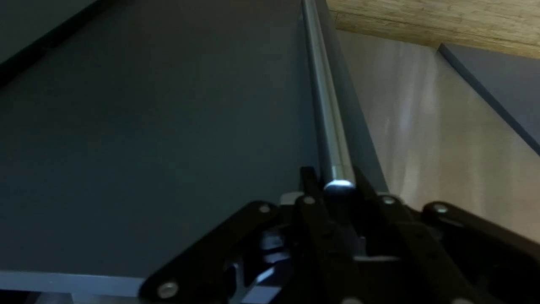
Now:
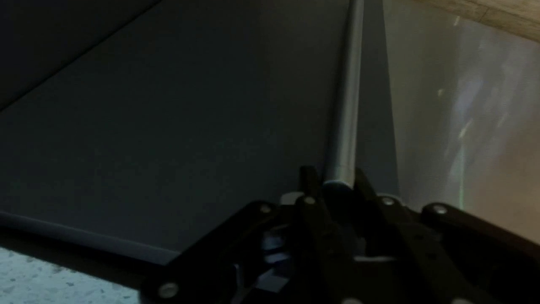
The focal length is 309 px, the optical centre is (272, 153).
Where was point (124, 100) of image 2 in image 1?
out of view
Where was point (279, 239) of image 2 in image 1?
on the gripper
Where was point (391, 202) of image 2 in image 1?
on the gripper
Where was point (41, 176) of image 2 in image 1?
out of view
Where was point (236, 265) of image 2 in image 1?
on the gripper
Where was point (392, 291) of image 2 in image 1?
on the gripper
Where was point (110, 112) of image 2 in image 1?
out of view
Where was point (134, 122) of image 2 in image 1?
out of view
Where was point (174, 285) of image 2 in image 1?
on the gripper
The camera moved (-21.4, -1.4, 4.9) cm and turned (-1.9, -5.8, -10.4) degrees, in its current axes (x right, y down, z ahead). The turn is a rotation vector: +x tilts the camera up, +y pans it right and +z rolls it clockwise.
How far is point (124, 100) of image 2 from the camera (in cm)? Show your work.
In image 1: out of view, so can't triangulate
Depth by eye ≈ 23.2 cm
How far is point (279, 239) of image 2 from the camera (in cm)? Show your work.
In image 1: it moves with the camera, so can't triangulate
Depth by eye ≈ 12.0 cm
